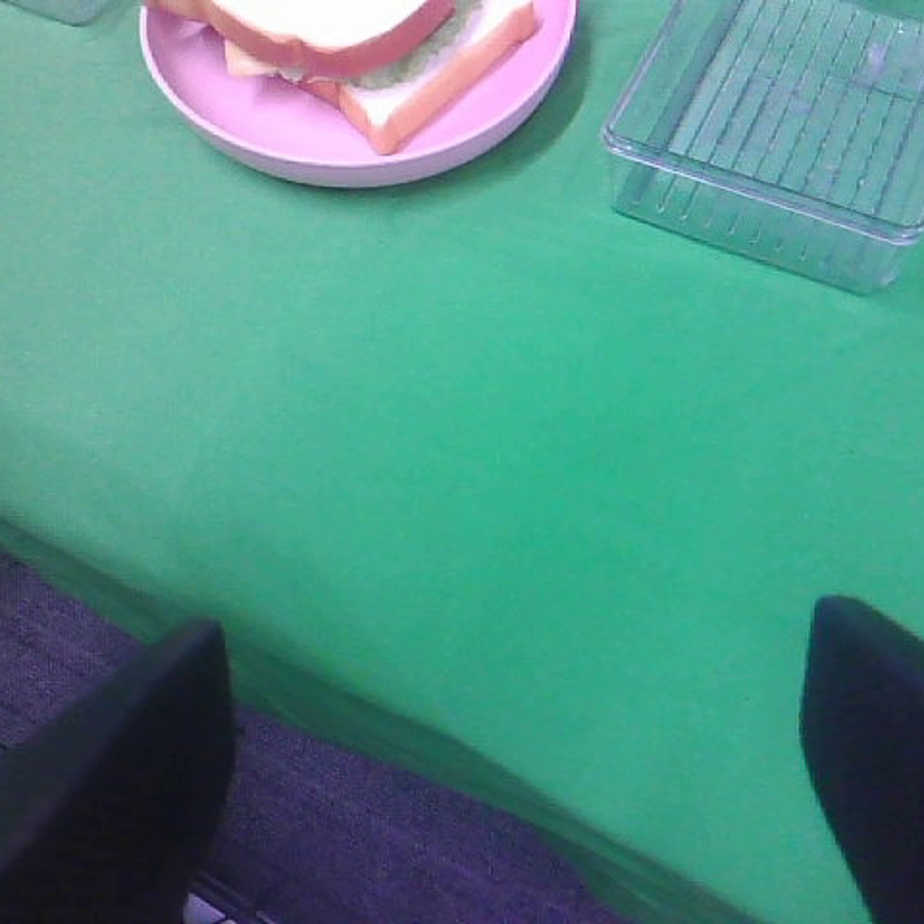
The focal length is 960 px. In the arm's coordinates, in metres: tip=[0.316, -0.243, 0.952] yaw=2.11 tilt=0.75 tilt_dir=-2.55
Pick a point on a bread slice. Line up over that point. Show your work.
Bread slice: at (345, 39)
Spot straight below the gripper: (521, 764)
Gap right in the image ~ -0.072 m
Gap up in the image ~ 0.295 m
Image right, in the arm's axes = (cos(yaw), sin(yaw)) = (cos(2.11), sin(2.11)) = (-0.513, 0.858)
Image up, in the arm's axes = (-sin(yaw), cos(yaw)) = (-0.858, -0.513)
Move = gap right * image right + gap up * image up = -0.072 * (-0.513, 0.858) + 0.295 * (-0.858, -0.513) = (-0.216, -0.213) m
Target = tip + move = (0.316, -0.243) + (-0.216, -0.213) = (0.100, -0.456) m
Length of the move = sqrt((-0.216)**2 + (-0.213)**2) = 0.303 m
Lined up already (within 0.02 m)? 0.303 >= 0.02, so no
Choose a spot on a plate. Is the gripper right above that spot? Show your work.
Plate: at (260, 120)
Spot straight below the gripper: (521, 764)
Gap right in the image ~ -0.119 m
Gap up in the image ~ 0.289 m
Image right, in the arm's axes = (cos(yaw), sin(yaw)) = (cos(2.11), sin(2.11)) = (-0.513, 0.858)
Image up, in the arm's axes = (-sin(yaw), cos(yaw)) = (-0.858, -0.513)
Move = gap right * image right + gap up * image up = -0.119 * (-0.513, 0.858) + 0.289 * (-0.858, -0.513) = (-0.187, -0.250) m
Target = tip + move = (0.316, -0.243) + (-0.187, -0.250) = (0.129, -0.493) m
Length of the move = sqrt((-0.187)**2 + (-0.250)**2) = 0.312 m
Lined up (within 0.02 m)? 0.312 >= 0.02, so no
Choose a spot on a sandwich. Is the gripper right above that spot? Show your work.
Sandwich: at (389, 62)
Spot straight below the gripper: (521, 764)
Gap right in the image ~ -0.055 m
Gap up in the image ~ 0.299 m
Image right, in the arm's axes = (cos(yaw), sin(yaw)) = (cos(2.11), sin(2.11)) = (-0.513, 0.858)
Image up, in the arm's axes = (-sin(yaw), cos(yaw)) = (-0.858, -0.513)
Move = gap right * image right + gap up * image up = -0.055 * (-0.513, 0.858) + 0.299 * (-0.858, -0.513) = (-0.228, -0.201) m
Target = tip + move = (0.316, -0.243) + (-0.228, -0.201) = (0.088, -0.444) m
Length of the move = sqrt((-0.228)**2 + (-0.201)**2) = 0.304 m
Lined up (within 0.02 m)? 0.304 >= 0.02, so no
